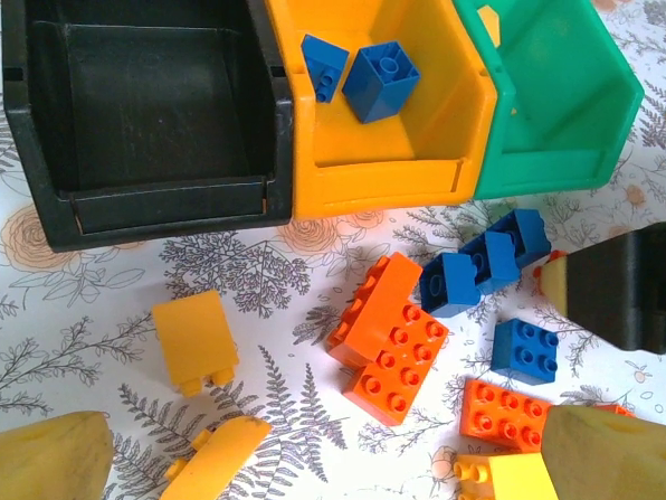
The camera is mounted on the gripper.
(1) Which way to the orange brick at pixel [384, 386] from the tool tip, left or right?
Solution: right
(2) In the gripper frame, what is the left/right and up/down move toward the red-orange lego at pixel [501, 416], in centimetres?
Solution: right: 10.4 cm, down: 11.5 cm
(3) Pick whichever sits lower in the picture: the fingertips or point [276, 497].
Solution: point [276, 497]
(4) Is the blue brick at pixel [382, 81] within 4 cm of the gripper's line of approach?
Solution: no
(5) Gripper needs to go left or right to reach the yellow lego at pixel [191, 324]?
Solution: left
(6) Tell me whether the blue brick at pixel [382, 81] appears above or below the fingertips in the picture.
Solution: above
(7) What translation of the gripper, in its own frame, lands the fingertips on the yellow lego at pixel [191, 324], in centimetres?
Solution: left: 6.2 cm, down: 4.1 cm, forward: 10.3 cm
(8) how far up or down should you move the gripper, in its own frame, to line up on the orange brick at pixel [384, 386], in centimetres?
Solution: down: 8.4 cm
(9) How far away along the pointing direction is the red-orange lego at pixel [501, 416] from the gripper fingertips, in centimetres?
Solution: 12.0 cm
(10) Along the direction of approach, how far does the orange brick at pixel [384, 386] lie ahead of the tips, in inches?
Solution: 4.4 in
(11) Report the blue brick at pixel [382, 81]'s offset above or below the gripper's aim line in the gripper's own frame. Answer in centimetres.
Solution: up: 5.9 cm
